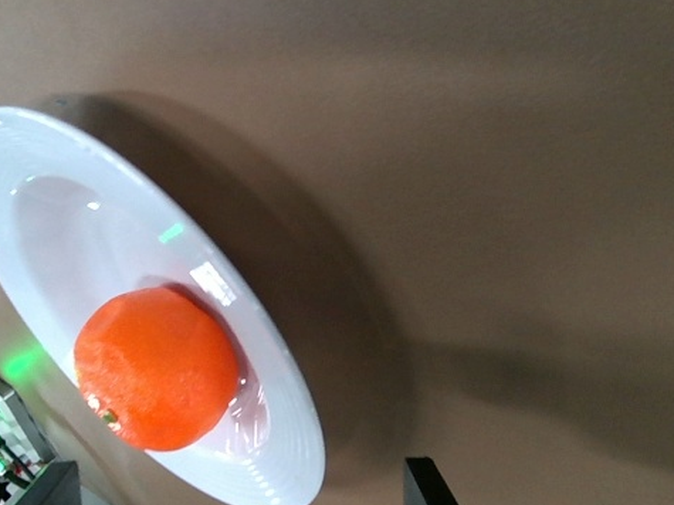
After spinning the image half a turn, is the pale plate at (75, 230) on the right-hand side?
(A) no
(B) yes
Answer: B
Suppose the picture is shown in a mirror. Does the pale plate at (75, 230) then appear on the right?
(A) no
(B) yes
Answer: B
Would the orange at (155, 358) be in the half of this photo touching the neighbouring image if the neighbour went on the left?
(A) no
(B) yes
Answer: B
